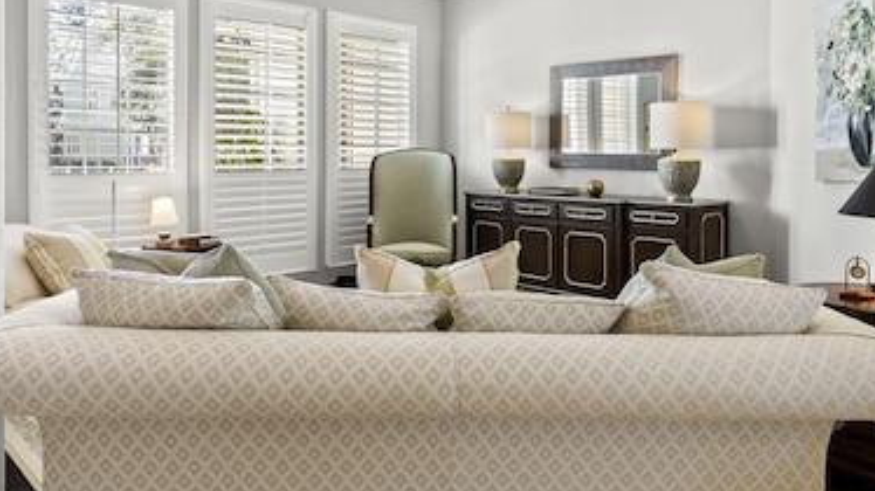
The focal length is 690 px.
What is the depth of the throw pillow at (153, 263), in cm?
220.9
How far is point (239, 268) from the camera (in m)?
2.146
